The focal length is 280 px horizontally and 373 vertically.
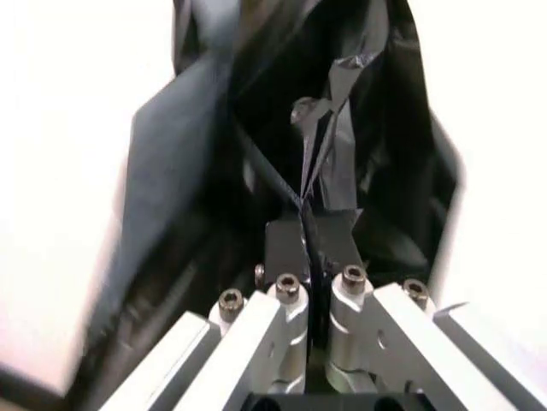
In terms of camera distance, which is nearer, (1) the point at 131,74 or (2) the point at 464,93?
(2) the point at 464,93

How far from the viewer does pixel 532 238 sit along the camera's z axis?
28.8 centimetres

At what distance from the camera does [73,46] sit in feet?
1.217

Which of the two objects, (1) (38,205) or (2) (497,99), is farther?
(1) (38,205)

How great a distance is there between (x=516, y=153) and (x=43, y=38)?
0.586 m

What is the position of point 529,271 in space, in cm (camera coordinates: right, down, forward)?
(27.7, 5.0, 29.4)

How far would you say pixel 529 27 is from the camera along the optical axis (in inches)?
10.29

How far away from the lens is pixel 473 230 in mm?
300

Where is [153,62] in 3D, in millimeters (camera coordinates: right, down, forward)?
(-149, -138, 351)

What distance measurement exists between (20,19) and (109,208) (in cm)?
22.5

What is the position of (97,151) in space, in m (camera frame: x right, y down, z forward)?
(-0.244, -0.059, 0.390)

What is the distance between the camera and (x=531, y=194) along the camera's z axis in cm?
28.2

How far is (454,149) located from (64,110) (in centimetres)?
49.9

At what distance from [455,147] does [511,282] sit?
129 mm

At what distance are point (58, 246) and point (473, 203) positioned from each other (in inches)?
22.45

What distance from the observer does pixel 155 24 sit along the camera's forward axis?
13.48 inches

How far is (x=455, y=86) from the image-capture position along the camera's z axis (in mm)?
282

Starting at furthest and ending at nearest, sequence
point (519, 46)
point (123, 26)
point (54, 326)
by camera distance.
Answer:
point (54, 326) → point (123, 26) → point (519, 46)

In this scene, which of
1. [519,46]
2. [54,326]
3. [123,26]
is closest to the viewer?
[519,46]

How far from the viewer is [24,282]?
1.510ft

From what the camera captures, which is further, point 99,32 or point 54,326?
point 54,326

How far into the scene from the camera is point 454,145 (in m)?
0.291

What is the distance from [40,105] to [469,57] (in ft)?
1.787
